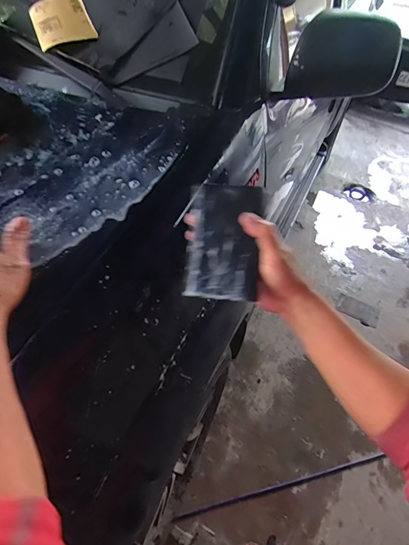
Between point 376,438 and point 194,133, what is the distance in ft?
2.026

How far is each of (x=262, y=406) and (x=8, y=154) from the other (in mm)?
1502

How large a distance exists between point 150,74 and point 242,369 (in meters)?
1.410

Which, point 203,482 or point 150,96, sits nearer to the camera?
point 150,96

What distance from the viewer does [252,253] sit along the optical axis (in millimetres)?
408

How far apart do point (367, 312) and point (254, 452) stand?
125.1cm

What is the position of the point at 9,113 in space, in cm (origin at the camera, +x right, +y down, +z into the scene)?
(-32.5, -26.5, 57.9)

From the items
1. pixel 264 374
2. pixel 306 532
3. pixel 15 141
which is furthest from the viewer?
pixel 264 374

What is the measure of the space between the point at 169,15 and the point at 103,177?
480mm

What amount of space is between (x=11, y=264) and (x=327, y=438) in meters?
1.626

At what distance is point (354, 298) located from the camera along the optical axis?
7.657ft

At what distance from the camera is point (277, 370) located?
1790 millimetres

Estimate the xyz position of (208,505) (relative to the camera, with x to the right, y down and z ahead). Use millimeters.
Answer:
(17, 888, 1326)

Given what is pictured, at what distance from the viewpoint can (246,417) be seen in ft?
5.256

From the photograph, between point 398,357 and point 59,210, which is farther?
point 398,357

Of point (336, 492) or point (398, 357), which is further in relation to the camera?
point (398, 357)

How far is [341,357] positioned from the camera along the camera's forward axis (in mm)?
412

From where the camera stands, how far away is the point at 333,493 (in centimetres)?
142.3

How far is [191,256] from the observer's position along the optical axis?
41.2 centimetres

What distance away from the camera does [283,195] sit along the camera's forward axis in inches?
97.02

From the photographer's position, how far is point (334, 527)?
1350mm

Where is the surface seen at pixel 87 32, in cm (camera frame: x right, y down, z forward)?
(-26.3, -54.0, 78.1)

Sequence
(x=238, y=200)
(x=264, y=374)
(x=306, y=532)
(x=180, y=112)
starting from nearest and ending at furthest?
(x=238, y=200) < (x=180, y=112) < (x=306, y=532) < (x=264, y=374)
